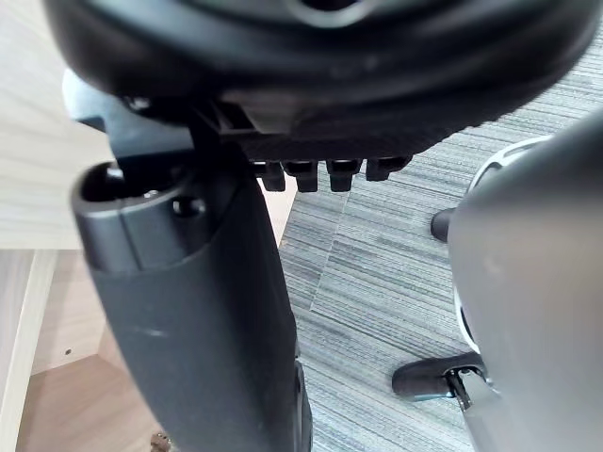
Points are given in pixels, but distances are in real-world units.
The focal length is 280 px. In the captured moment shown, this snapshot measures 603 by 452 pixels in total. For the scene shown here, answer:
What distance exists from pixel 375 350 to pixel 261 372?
1.915ft

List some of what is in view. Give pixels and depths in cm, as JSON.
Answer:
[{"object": "thumbs", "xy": [198, 319], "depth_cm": 5.6}]

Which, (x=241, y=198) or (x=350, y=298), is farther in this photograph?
(x=350, y=298)

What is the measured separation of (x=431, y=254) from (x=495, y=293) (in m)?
0.47

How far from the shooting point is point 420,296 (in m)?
0.56

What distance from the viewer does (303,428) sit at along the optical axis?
0.10 meters

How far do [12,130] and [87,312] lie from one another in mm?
648

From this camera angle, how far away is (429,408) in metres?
0.55

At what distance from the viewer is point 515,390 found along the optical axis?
0.391ft

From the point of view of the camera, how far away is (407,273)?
1.884ft

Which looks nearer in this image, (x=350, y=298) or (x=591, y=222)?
(x=591, y=222)

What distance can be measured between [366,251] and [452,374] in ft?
0.91

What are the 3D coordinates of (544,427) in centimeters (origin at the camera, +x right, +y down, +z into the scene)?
(9.3, 7.8, 10.9)

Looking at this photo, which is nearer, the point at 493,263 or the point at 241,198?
the point at 241,198

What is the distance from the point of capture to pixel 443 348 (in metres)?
0.55

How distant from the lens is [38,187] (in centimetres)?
19.2

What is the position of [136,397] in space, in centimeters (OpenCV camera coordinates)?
(-36.9, 36.4, 61.2)

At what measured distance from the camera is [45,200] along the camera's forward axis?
0.20 metres
